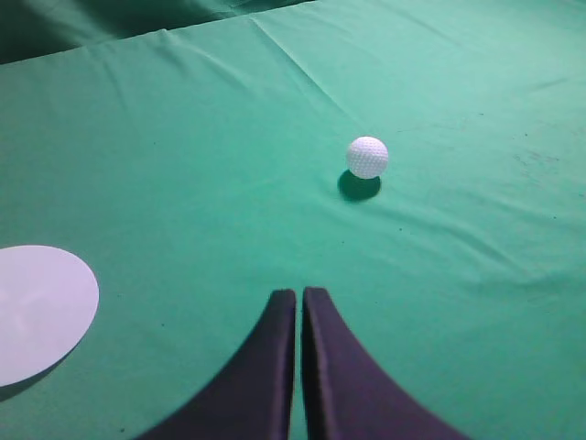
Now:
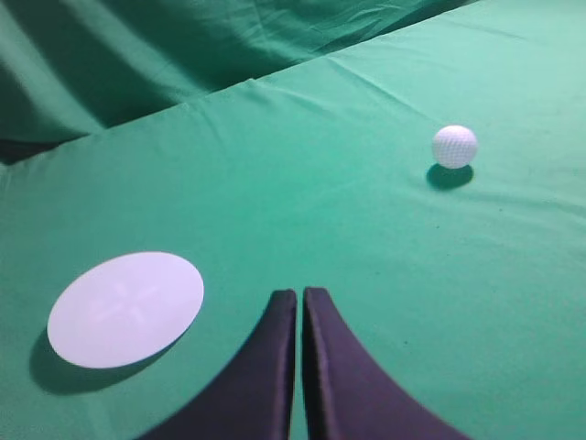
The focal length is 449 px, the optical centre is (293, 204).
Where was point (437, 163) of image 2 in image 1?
[348, 169]
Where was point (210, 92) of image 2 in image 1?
[115, 37]
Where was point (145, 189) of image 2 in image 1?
[32, 158]
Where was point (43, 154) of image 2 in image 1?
out of view
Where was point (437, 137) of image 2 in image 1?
[352, 146]
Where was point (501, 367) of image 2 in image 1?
hidden
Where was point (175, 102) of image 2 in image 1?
[73, 44]
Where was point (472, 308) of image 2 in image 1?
[365, 333]
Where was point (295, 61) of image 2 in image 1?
[215, 16]
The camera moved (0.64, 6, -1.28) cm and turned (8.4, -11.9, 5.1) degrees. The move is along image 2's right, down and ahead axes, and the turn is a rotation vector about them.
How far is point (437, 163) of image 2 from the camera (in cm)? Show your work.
Match in image 1: (348, 169)
Lens distortion: small
With the camera's turn undone = (348, 169) rotated by (-8.4, 11.9, -5.1) degrees = (446, 226)
Shift in y = 226 - 163 = 63 px
Pixels from centre = 226 - 204 = 22 px
Depth = (focal length * move down - pixels from centre * move ahead) / shift = (449 * 6 - 22 * (-1.28)) / 63 = (2694 - (-28.16)) / 63 = 2722.16 / 63 = 43.2 cm
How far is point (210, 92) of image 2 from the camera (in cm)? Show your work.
Match in image 1: (115, 37)
Lens distortion: small
With the camera's turn undone = (115, 37) rotated by (-8.4, 11.9, -5.1) degrees = (211, 127)
Shift in y = 127 - 92 = 35 px
Pixels from centre = 127 - 204 = -77 px
Depth = (focal length * move down - pixels from centre * move ahead) / shift = (449 * 6 - (-77) * (-1.28)) / 35 = (2694 - 98.56) / 35 = 2595.44 / 35 = 74.2 cm
